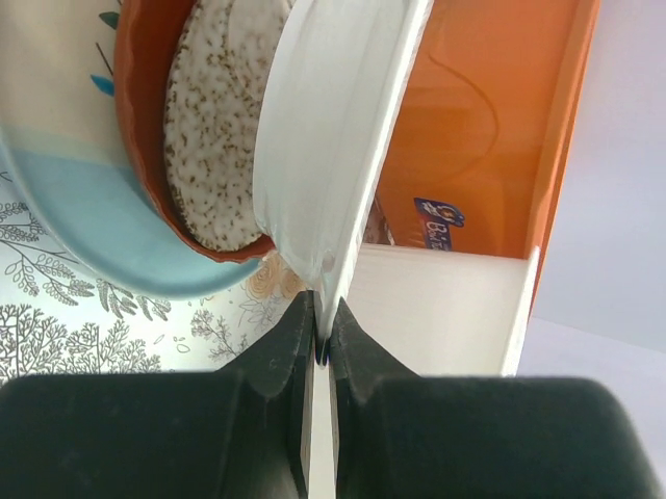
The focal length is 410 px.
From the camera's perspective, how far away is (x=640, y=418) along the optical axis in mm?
32

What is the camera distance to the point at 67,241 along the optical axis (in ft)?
0.522

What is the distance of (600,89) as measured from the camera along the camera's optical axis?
0.477 meters

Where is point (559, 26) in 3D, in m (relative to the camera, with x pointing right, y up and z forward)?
(0.152, 0.147, 0.261)

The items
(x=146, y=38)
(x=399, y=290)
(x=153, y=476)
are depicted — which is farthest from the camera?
(x=399, y=290)

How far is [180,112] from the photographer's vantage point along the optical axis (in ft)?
0.608

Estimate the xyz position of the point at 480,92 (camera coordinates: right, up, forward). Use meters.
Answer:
(0.107, 0.111, 0.279)

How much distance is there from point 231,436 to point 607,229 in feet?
2.527

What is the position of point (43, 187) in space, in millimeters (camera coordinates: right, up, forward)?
(-106, 25, 152)

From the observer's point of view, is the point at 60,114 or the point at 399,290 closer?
the point at 60,114

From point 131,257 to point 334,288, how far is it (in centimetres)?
11.6

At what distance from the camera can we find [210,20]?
19.0 cm

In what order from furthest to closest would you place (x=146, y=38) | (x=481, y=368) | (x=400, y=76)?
(x=481, y=368), (x=146, y=38), (x=400, y=76)

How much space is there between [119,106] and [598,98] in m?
0.542

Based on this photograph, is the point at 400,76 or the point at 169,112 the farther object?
the point at 169,112

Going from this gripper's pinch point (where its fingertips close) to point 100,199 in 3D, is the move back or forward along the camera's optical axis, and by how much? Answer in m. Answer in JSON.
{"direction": "forward", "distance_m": 0.024}

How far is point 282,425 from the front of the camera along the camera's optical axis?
0.225ft

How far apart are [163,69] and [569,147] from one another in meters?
0.565

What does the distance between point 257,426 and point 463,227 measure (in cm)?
33.7

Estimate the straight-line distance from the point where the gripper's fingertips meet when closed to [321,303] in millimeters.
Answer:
21

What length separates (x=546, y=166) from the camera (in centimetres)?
25.8

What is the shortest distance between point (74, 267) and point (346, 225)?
0.131 metres

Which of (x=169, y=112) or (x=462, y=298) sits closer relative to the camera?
(x=169, y=112)

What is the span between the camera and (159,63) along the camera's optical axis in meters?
0.163

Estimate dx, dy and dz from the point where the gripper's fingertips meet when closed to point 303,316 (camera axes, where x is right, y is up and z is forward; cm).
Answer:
(-0.5, 0.0, -3.2)

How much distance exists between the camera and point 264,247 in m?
0.248

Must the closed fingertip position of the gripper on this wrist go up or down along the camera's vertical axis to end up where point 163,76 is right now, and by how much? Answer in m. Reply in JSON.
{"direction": "up", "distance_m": 0.092}
